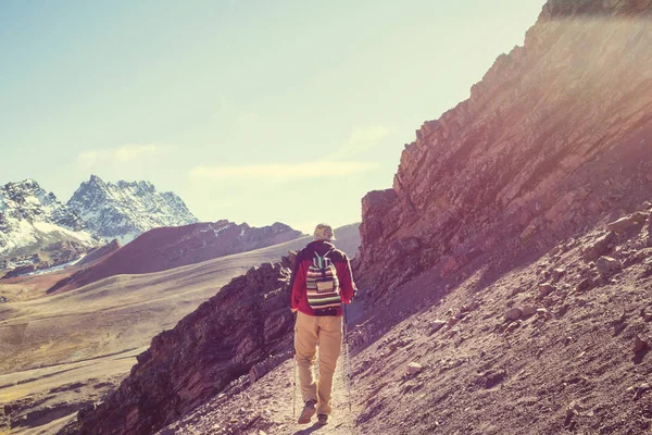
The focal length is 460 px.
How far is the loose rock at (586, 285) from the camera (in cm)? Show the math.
Edge pixels: (575, 287), (594, 281)
Real size ~ 32.0 cm
Apparent size = sqrt((594 - 575)**2 + (287 - 281)**2) = 20 px
Depth = focal length * real size / apparent size = 460 * 32.0 / 20 = 736.0 cm
